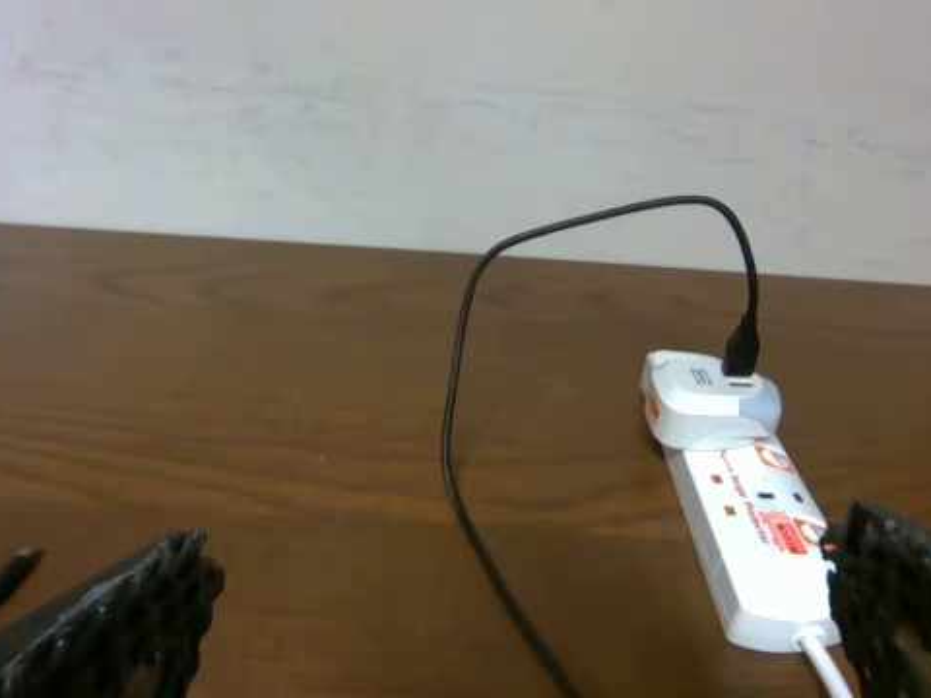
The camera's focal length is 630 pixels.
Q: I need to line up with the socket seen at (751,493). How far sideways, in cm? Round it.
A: 12 right
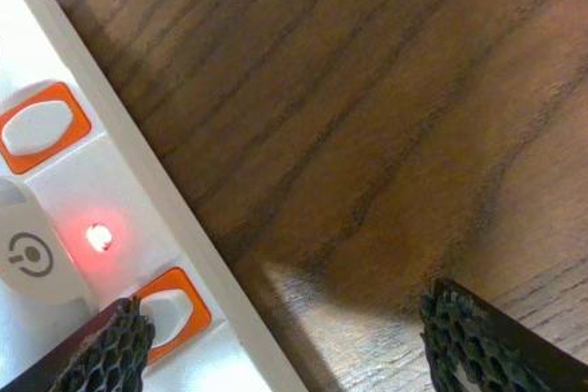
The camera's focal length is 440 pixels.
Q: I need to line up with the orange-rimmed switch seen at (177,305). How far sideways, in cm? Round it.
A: 2 left
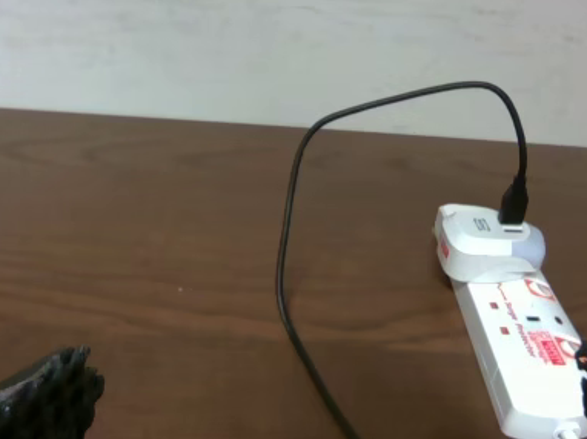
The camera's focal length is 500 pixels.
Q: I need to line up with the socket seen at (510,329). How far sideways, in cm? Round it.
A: 11 right
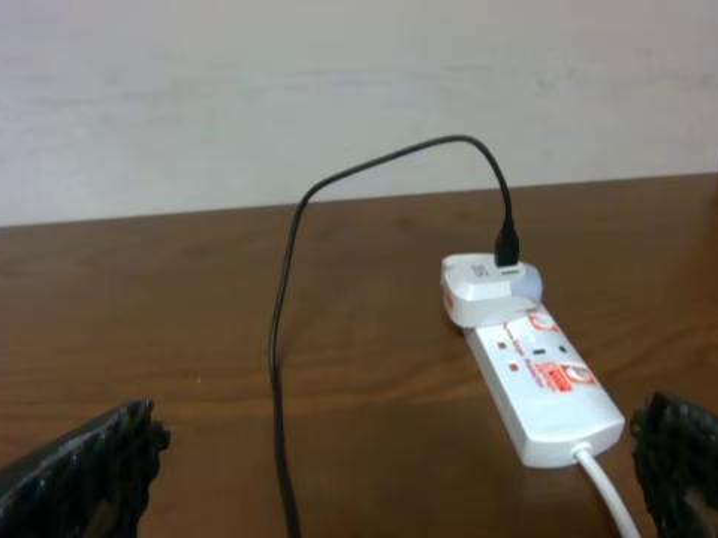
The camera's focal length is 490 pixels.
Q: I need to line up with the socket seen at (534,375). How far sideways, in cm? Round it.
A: 9 right
